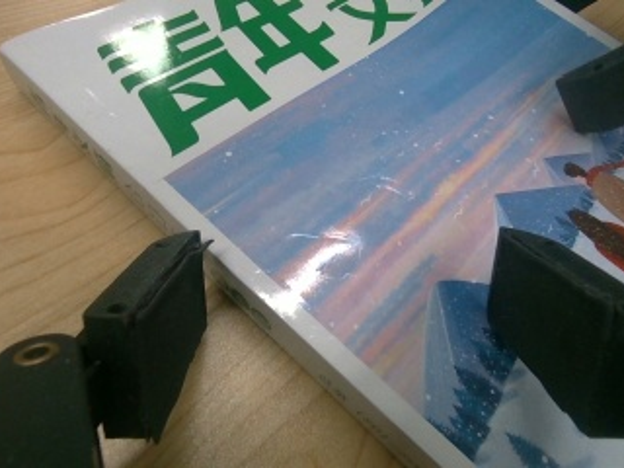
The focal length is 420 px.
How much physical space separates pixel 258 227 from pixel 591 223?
0.290 ft

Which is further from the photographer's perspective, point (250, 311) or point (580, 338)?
point (250, 311)

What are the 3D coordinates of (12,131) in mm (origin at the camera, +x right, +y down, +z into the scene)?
(-94, -32, 129)

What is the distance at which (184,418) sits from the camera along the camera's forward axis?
0.095m

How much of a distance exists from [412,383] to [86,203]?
100 millimetres

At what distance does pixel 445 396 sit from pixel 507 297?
2.4 cm

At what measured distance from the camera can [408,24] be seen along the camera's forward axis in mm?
169

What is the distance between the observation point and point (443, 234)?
0.102m

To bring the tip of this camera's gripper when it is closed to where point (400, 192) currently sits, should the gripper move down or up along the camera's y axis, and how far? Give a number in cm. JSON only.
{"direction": "up", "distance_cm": 1.9}

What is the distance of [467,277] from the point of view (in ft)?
0.317

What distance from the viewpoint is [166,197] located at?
106 millimetres

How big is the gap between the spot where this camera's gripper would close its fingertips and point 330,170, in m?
0.027

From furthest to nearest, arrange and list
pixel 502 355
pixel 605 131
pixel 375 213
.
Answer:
pixel 605 131 > pixel 375 213 > pixel 502 355

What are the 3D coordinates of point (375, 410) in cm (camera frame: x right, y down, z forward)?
(1.3, 3.7, 8.8)

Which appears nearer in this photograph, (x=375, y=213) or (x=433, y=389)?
(x=433, y=389)

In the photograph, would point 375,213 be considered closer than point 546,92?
Yes

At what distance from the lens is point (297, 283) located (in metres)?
0.101

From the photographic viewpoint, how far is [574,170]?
0.128 meters

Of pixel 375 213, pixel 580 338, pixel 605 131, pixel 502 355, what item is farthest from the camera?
pixel 605 131

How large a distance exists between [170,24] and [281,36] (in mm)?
39

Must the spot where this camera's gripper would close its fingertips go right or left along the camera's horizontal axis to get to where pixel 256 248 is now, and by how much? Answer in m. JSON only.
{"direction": "left", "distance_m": 0.021}

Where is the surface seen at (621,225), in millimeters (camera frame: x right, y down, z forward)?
(84, -2, 116)

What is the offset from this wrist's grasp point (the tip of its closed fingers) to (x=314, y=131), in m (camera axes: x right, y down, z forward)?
(-0.006, -0.038, 0.015)

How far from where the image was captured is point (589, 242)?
109mm

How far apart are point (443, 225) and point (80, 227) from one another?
0.318 feet

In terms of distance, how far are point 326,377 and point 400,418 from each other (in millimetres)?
22

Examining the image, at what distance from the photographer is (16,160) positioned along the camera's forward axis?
4.87 inches
